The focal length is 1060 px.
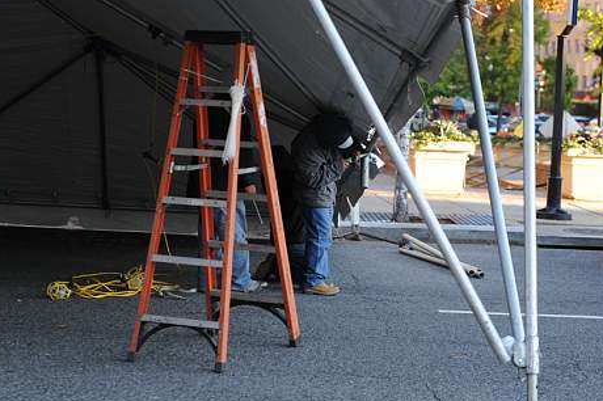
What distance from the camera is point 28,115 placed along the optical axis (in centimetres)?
1214

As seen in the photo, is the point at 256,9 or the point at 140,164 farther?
the point at 140,164

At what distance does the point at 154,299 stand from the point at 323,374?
2850mm

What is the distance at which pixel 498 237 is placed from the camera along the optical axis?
5.93 m

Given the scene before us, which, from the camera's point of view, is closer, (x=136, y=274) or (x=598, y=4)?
(x=136, y=274)

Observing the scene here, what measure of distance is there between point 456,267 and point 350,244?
303 inches

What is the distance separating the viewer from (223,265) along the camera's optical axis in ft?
22.8

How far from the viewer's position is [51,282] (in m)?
9.85

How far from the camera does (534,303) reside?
17.7 feet

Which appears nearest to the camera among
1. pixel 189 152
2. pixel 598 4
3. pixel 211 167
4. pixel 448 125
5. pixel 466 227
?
pixel 189 152

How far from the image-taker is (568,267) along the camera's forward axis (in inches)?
476

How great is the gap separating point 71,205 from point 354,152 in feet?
14.3

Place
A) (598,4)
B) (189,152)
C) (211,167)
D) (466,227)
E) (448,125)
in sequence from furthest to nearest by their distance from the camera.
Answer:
(598,4) > (448,125) > (466,227) > (211,167) > (189,152)

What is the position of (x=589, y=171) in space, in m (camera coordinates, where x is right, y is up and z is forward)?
(5.26, 0.54, 19.38)

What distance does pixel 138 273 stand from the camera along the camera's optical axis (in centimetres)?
989

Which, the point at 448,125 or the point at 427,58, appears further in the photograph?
the point at 448,125

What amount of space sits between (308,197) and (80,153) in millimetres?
3974

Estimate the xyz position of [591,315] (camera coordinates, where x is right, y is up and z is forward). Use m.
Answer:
(2.53, -1.00, 9.26)

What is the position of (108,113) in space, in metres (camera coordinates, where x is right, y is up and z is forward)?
(-2.17, 0.98, 11.95)

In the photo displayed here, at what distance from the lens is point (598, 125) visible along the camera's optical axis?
33047mm

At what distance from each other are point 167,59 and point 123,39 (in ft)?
1.53

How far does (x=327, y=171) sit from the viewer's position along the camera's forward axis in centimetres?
940

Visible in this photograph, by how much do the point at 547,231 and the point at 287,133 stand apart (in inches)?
199
